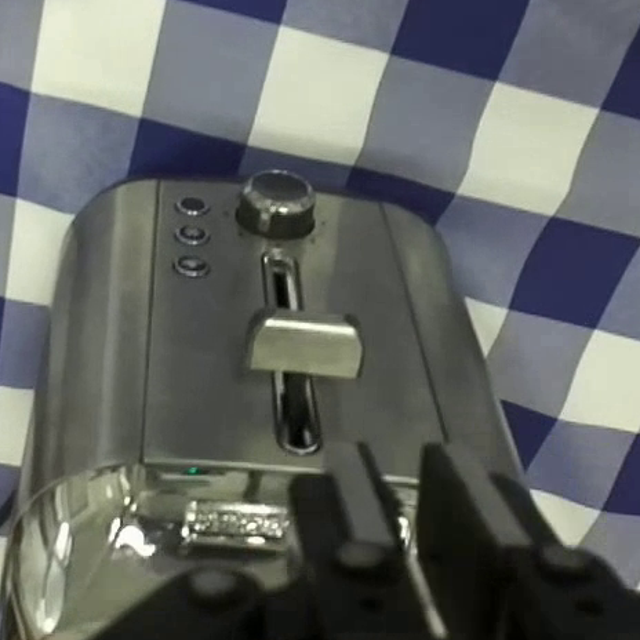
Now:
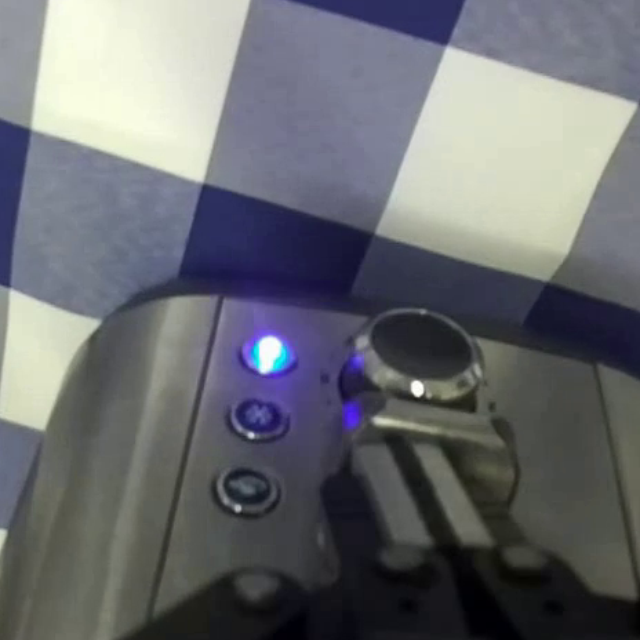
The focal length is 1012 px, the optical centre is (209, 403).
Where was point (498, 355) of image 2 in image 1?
[326, 200]
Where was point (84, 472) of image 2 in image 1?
[98, 271]
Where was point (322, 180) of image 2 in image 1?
[213, 112]
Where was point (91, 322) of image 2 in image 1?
[70, 216]
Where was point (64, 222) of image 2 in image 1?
[52, 152]
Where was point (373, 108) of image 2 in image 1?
[240, 65]
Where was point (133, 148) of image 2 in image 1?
[96, 100]
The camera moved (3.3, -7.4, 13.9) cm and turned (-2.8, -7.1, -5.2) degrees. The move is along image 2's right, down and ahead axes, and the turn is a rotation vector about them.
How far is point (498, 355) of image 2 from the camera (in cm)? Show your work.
Same point in image 1: (326, 200)
Lens distortion: small
Without the rotation = (326, 200) rotated by (2.8, 7.1, 5.2) degrees = (479, 160)
Shift in y = 160 - 355 = -195 px
Pixels from centre = 160 - 403 = -243 px
Depth = (focal length * move down - pixels from centre * move ahead) / shift = (1012 * (-7.4) - (-243) * 13.9) / (-195) = (-7488.8 - (-3377.7)) / (-195) = -4111.1 / (-195) = 21.1 cm
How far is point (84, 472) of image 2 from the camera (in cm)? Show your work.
Same point in image 1: (98, 271)
Lens distortion: small
Without the rotation = (98, 271) rotated by (2.8, 7.1, 5.2) degrees = (238, 217)
Shift in y = 217 - 472 = -255 px
Pixels from centre = 217 - 403 = -186 px
Depth = (focal length * move down - pixels from centre * move ahead) / shift = (1012 * (-7.4) - (-186) * 13.9) / (-255) = (-7488.8 - (-2585.4)) / (-255) = -4903.4 / (-255) = 19.2 cm
